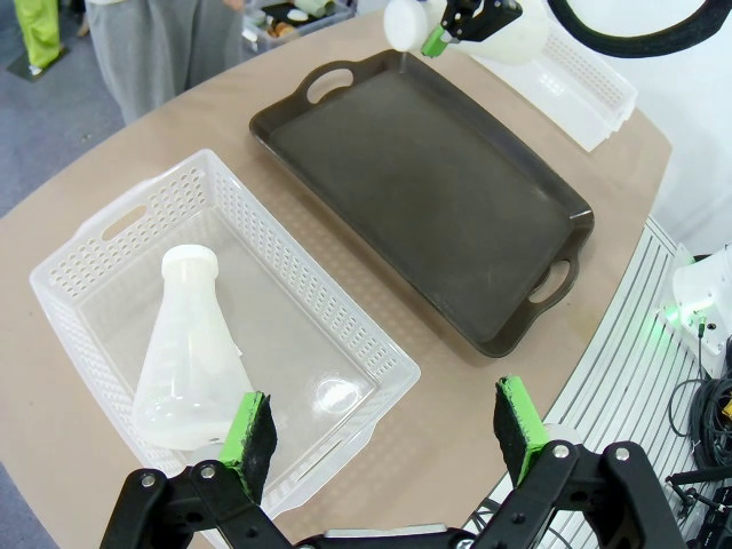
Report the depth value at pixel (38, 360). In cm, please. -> 32.0 centimeters from the camera.
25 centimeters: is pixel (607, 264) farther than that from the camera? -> yes
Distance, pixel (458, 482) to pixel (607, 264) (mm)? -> About 363 millimeters apart.
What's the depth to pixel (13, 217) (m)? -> 0.364 meters or so.
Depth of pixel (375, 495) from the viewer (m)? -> Roughly 0.347 meters from the viewpoint.
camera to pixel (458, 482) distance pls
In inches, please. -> Around 14.4 inches.
